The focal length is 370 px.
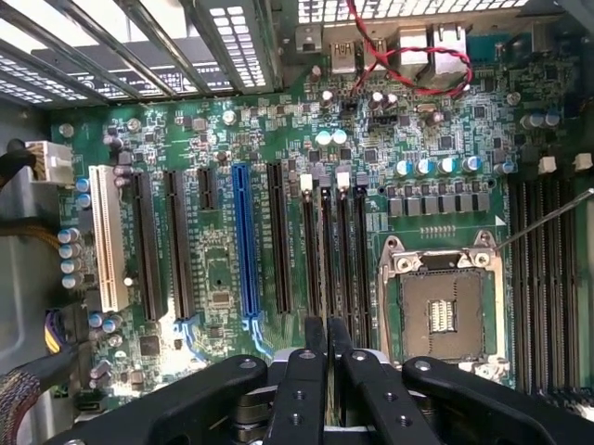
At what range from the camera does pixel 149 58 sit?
16.6 cm

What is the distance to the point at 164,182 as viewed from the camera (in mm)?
218

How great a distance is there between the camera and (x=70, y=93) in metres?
0.199

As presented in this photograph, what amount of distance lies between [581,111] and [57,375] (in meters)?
0.318

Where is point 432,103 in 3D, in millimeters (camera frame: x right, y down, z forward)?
(81, -74, 218)

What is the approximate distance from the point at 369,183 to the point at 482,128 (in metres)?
0.075

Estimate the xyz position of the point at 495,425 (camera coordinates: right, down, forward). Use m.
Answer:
(0.045, 0.045, 0.082)

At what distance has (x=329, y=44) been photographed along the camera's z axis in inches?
7.96

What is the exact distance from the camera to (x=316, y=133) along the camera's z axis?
0.221m

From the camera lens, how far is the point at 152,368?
0.230 metres

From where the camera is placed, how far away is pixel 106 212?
0.693 ft

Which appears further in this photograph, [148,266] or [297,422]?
[148,266]

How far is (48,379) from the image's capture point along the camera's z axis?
0.535 ft

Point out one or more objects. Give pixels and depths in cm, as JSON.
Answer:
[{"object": "CPU socket", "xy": [445, 307], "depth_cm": 22.3}]

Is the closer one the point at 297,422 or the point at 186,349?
the point at 297,422

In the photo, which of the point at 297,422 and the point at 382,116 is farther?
the point at 382,116

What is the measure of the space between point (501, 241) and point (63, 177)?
0.267m

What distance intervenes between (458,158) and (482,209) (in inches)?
1.32
